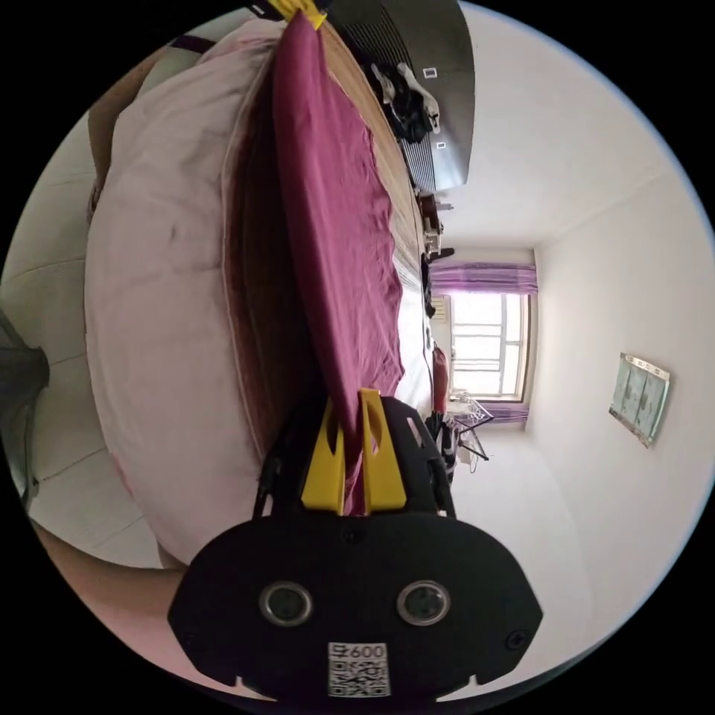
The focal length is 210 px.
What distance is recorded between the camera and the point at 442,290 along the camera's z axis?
155.00 inches

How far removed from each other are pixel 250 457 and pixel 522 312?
5.134 metres

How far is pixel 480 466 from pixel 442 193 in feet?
14.209

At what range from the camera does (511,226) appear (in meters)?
2.329

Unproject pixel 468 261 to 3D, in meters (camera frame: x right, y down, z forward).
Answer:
(2.316, -2.144, 3.617)

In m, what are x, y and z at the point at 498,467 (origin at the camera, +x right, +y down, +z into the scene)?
(2.659, 1.883, 3.099)

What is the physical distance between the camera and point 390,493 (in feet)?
0.201

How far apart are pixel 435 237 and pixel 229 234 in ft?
9.221

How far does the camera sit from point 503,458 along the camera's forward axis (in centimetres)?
325.8

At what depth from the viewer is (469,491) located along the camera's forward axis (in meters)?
2.807

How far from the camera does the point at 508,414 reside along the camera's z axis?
155.69 inches

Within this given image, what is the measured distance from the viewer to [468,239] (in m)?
3.162

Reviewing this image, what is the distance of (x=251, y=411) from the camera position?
114 mm

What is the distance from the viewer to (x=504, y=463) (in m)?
3.135

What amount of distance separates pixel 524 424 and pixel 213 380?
225.02 inches

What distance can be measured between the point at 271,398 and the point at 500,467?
4435mm

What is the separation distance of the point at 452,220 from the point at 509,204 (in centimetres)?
93.1

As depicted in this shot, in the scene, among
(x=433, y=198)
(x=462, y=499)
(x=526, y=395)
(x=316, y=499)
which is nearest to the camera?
(x=316, y=499)

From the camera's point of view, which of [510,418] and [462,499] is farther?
[510,418]

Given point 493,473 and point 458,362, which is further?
point 458,362

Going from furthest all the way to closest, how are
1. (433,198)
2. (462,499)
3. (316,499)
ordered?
1. (462,499)
2. (433,198)
3. (316,499)

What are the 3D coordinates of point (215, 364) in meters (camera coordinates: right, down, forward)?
(-0.072, -0.001, 0.094)

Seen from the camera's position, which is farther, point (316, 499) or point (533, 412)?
point (533, 412)
